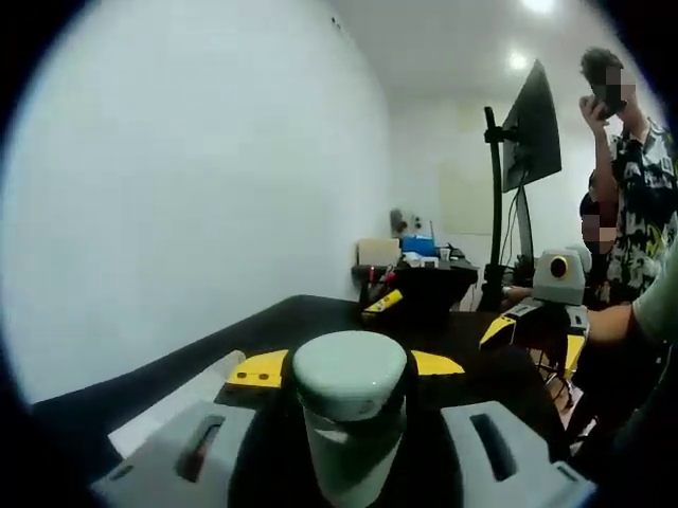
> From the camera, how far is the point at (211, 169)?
41.9 cm
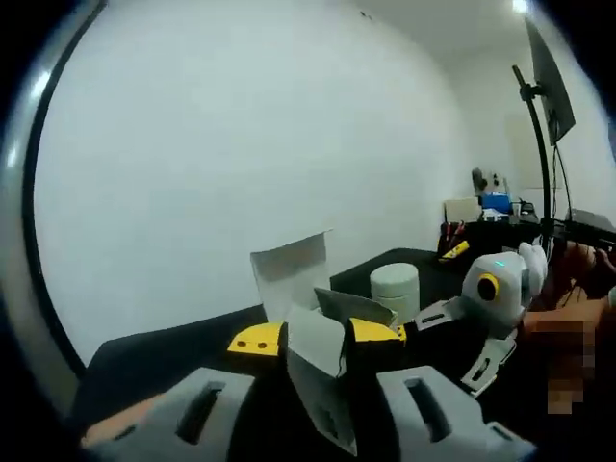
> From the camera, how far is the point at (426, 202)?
100.4 cm
